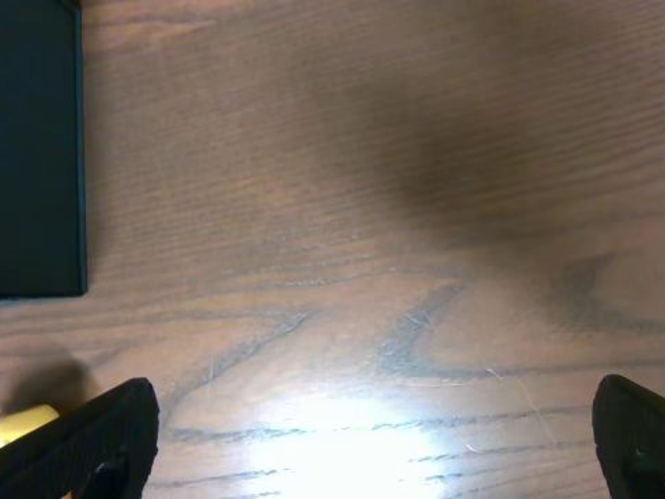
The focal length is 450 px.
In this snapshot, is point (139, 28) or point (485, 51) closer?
point (485, 51)

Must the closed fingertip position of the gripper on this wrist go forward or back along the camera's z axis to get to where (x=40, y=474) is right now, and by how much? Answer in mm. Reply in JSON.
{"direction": "back", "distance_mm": 25}

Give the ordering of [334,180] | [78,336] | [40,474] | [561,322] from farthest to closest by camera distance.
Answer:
[78,336] → [334,180] → [561,322] → [40,474]

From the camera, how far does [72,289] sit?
26.6 centimetres

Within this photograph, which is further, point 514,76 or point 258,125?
point 258,125

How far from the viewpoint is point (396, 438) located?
0.764ft

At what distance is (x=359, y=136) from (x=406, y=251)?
0.070 m

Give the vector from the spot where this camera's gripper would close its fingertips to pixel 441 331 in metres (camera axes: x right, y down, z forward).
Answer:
(0.050, 0.009, 0.138)

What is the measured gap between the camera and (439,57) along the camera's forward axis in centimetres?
24.6

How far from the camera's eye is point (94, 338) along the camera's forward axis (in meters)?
0.270

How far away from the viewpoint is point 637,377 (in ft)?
0.697

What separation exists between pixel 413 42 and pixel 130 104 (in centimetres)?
17.2

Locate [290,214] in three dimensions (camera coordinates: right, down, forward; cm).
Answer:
(-2.3, -2.0, 25.4)

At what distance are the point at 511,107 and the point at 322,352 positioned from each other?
16.8 cm

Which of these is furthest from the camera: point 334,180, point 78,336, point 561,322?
point 78,336

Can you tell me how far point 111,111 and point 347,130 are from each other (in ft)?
0.476

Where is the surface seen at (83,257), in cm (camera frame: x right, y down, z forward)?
(-14.5, 0.4, 27.5)

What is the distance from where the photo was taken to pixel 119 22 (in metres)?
0.286

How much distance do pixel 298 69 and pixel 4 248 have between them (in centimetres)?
17.6

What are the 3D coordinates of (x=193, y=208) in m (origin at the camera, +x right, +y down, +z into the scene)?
(-0.079, -0.024, 0.266)

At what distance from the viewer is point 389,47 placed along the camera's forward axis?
0.252 metres

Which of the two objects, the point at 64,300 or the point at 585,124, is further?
the point at 64,300

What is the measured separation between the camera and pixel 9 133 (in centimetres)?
23.6

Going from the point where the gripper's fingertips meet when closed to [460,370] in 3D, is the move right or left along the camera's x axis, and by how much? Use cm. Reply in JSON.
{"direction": "right", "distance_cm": 5.9}

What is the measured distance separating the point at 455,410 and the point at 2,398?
261mm

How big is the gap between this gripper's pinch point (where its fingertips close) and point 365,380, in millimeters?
149

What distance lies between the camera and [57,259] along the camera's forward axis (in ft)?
0.852
